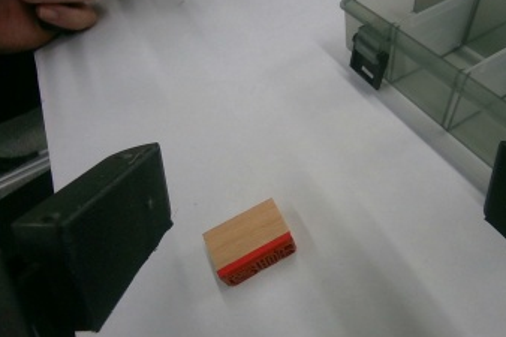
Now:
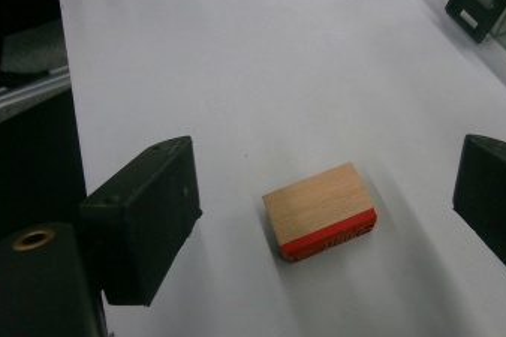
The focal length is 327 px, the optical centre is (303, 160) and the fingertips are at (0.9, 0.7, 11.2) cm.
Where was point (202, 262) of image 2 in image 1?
[159, 296]
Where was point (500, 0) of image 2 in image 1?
[380, 58]
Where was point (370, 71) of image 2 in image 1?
[293, 122]
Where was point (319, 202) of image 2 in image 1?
[246, 232]
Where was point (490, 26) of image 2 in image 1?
[380, 77]
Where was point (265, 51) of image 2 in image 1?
[210, 116]
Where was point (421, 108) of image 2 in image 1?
[334, 147]
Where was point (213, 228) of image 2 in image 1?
[168, 266]
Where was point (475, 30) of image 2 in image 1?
[372, 81]
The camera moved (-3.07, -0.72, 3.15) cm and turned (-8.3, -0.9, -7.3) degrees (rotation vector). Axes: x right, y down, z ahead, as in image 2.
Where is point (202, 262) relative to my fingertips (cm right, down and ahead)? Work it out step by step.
In image 1: (159, 296)
Lens distortion: small
Corrected for the turn = (159, 296) rotated by (8.3, 0.9, 7.3) degrees = (159, 225)
Parallax in x = 159 − 202 = -43 px
Pixels from centre = 159 − 303 = -144 px
Depth = (focal length × move right − pixels from centre × move ahead) / parallax = (327 × (-3.07) − (-144) × 3.15) / (-43) = (-1003.89 − (-453.6)) / (-43) = -550.29 / (-43) = 12.8 cm
Right of the camera = (x − centre x) × depth / focal length = (202 − 303) × 12.8 / 327 = -4.0 cm
Down from the camera = (y − centre y) × depth / focal length = (262 − 160) × 12.8 / 327 = 4.0 cm
From the fingertips = (right, down, depth) − fingertips = (-4.0, 4.0, 12.8) − (0.9, 0.7, 11.2) = (-4.9, 3.3, 1.6) cm
Would closing now pinch that exact spot? no
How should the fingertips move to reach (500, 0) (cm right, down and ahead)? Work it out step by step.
In image 1: (380, 58)
Lens distortion: small
Corrected for the turn = (380, 58) rotated by (8.3, 0.9, 7.3) degrees = (406, 15)
Parallax in x = 406 − 500 = -94 px
Pixels from centre = 406 − 303 = 103 px
Depth = (focal length × move right − pixels from centre × move ahead) / parallax = (327 × (-3.07) − 103 × 3.15) / (-94) = (-1003.89 − 324.45) / (-94) = -1328.34 / (-94) = 14.1 cm
Right of the camera ≈ 8.7 cm
Down from the camera ≈ -6.9 cm
From the fingertips = (right, down, depth) − fingertips = (8.7, -6.9, 14.1) − (0.9, 0.7, 11.2) = (7.8, -7.6, 2.9) cm
Would closing now pinch that exact spot? no
